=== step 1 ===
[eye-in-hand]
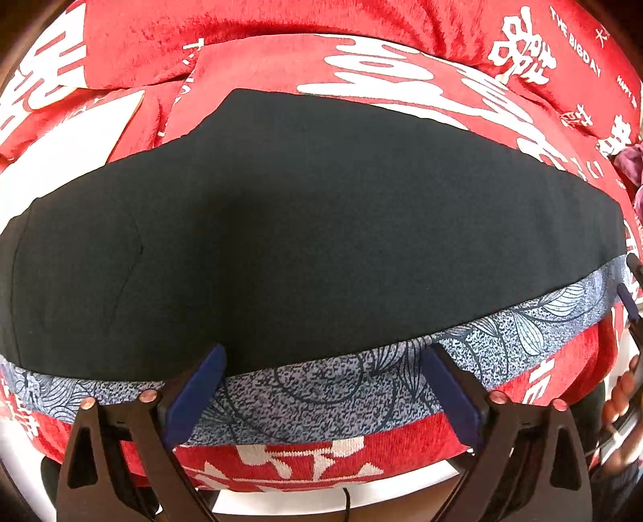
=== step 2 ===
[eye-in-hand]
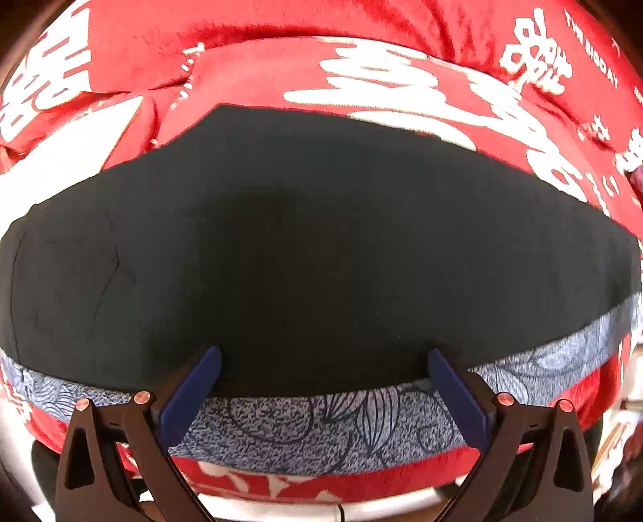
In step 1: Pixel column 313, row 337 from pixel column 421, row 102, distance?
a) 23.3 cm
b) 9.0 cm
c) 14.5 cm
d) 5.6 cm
a)
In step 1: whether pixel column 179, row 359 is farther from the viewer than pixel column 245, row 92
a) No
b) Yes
a)
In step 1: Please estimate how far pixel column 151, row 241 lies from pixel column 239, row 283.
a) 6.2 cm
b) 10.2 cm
a)
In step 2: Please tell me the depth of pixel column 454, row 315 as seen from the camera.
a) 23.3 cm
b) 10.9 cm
b)
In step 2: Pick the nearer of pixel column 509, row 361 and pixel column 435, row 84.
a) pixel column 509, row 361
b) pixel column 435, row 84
a)
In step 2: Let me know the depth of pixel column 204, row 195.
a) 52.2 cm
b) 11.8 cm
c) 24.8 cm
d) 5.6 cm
b)
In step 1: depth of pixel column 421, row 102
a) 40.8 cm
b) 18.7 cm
b)
